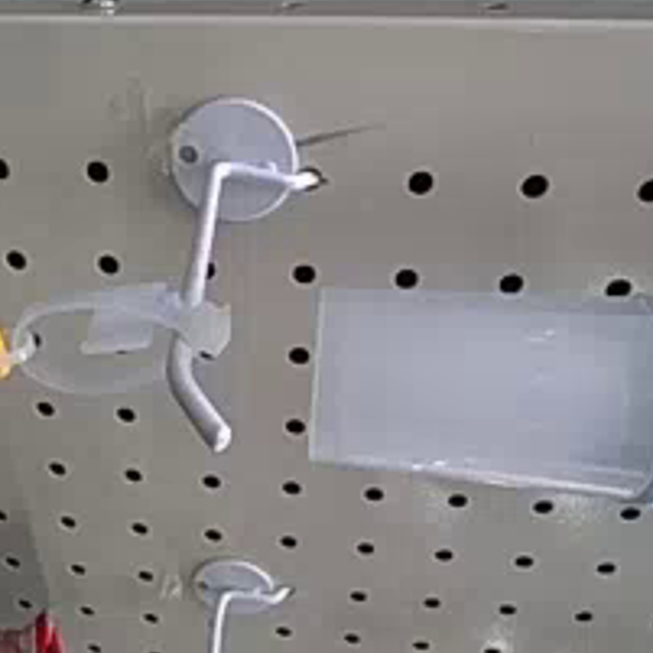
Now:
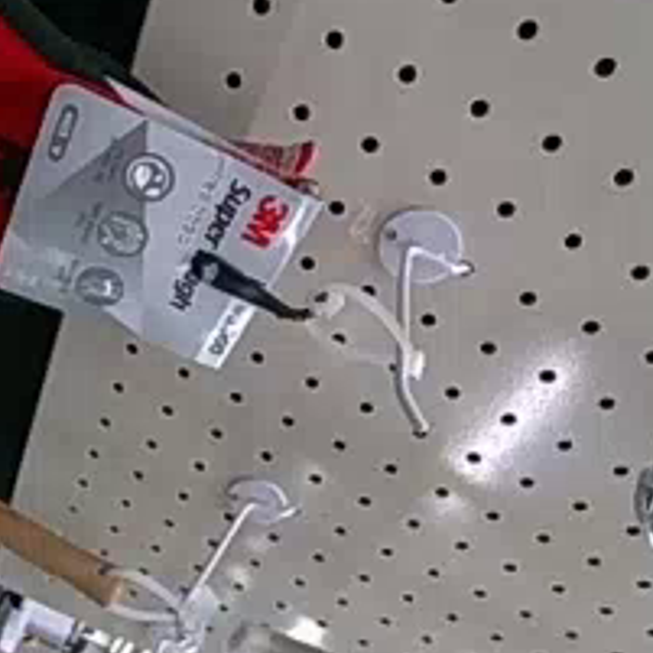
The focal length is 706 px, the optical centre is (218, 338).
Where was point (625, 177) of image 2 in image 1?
[377, 489]
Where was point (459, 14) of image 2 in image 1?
[145, 424]
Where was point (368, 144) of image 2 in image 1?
[142, 522]
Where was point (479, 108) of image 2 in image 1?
[215, 475]
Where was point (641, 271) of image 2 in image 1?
[447, 548]
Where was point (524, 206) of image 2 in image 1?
[303, 535]
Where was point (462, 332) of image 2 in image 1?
[321, 633]
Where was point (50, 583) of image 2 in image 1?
out of view
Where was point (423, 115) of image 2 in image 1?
[169, 497]
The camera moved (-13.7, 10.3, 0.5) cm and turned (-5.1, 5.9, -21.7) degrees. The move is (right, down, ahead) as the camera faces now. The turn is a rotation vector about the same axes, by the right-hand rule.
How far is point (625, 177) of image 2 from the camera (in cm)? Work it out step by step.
Same point in image 1: (377, 489)
Lens distortion: small
Corrected for the turn = (377, 489) rotated by (5.1, -5.9, 21.7) degrees = (249, 457)
Disparity in x = 249 - 625 = -376 px
Pixels from centre = 249 - 218 = 31 px
Depth = (focal length * move right - pixels from centre * move ahead) / disparity = (706 * (-13.7) - 31 * 0.5) / (-376) = (-9672.2 - 15.5) / (-376) = -9687.7 / (-376) = 25.8 cm
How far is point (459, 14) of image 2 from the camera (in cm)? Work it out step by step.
Same point in image 1: (145, 424)
Lens distortion: small
Corrected for the turn = (145, 424) rotated by (5.1, -5.9, 21.7) degrees = (57, 316)
Disparity in x = 57 - 459 = -402 px
Pixels from centre = 57 - 218 = -161 px
Depth = (focal length * move right - pixels from centre * move ahead) / disparity = (706 * (-13.7) - (-161) * 0.5) / (-402) = (-9672.2 - (-80.5)) / (-402) = -9591.7 / (-402) = 23.9 cm
